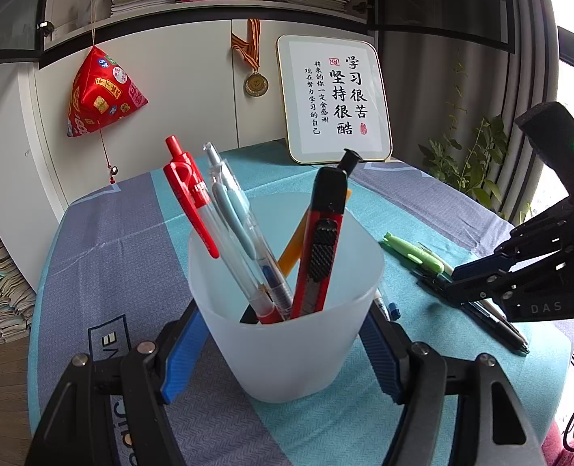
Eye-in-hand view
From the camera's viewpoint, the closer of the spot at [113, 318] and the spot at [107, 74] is the spot at [113, 318].
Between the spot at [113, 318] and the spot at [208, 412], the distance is 4 inches.
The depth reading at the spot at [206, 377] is 5 inches.
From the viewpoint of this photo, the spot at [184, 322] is 4 inches away.
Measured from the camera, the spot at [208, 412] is 4 inches away.
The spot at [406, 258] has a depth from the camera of 8 inches.
